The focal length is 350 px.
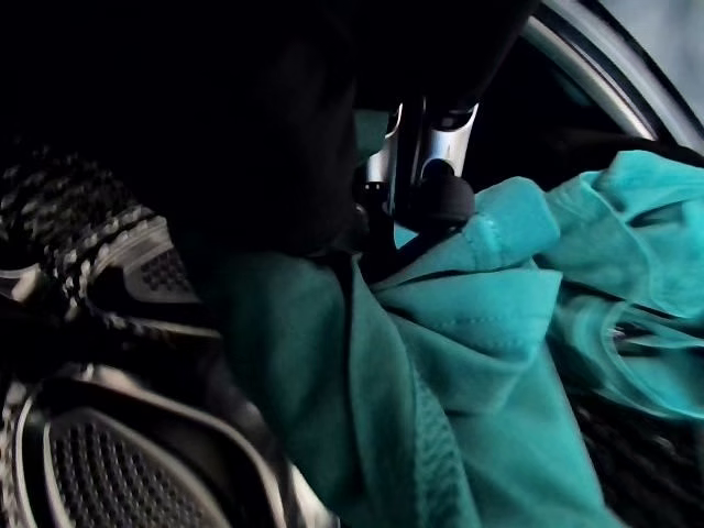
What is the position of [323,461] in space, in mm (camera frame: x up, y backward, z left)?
(-37, -71, 2)

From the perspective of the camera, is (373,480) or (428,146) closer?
(373,480)

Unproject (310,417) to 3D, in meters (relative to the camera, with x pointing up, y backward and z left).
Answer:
(-0.027, -0.067, 0.005)

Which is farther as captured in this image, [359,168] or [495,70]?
[359,168]

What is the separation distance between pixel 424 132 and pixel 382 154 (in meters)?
0.02

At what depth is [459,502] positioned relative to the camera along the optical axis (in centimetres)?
6.4

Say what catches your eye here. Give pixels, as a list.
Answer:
- teal garment (473, 364)
- perforated drum wall (100, 463)

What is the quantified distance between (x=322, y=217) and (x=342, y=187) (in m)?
0.01

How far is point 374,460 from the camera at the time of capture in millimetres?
65

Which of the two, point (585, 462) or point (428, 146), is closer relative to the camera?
point (585, 462)

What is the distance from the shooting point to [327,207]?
7.9cm

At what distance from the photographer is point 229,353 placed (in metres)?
0.08

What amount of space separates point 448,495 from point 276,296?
0.163 feet

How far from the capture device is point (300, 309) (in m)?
0.07

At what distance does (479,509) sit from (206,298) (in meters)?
0.08

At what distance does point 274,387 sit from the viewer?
70 mm

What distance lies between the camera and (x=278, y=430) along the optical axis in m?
0.08

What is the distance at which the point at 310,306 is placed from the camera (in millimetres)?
74
